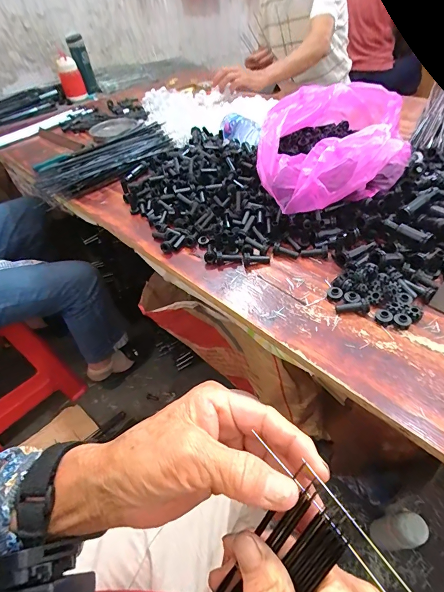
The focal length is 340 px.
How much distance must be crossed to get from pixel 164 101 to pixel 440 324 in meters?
1.046

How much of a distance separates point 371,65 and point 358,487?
1807mm

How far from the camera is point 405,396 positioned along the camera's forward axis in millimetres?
340

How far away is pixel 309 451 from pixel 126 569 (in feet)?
1.042

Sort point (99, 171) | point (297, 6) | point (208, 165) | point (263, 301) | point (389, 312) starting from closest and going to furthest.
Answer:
point (389, 312), point (263, 301), point (208, 165), point (99, 171), point (297, 6)

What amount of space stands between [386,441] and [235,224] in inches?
20.90

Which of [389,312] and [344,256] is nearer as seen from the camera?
[389,312]

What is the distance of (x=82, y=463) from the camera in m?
0.213

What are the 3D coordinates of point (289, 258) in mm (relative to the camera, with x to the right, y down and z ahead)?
(99, -56, 504)

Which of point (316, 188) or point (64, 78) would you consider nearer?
point (316, 188)

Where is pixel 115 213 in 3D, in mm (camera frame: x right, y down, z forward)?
(-205, -159, 653)

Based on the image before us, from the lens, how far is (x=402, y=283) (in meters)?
0.428

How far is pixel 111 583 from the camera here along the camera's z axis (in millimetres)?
366

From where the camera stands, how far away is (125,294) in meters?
1.296

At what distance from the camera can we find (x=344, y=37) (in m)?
1.241

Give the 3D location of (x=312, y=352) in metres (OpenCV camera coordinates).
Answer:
(0.102, 0.064, 0.383)

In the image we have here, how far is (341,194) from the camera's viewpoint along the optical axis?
482 millimetres

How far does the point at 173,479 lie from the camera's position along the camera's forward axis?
0.181 m

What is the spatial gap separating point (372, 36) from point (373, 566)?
1988mm

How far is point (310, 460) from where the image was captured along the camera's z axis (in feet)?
0.632

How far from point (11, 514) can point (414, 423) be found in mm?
330

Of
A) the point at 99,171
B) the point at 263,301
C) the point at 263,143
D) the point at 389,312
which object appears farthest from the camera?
the point at 99,171

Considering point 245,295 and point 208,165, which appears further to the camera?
point 208,165
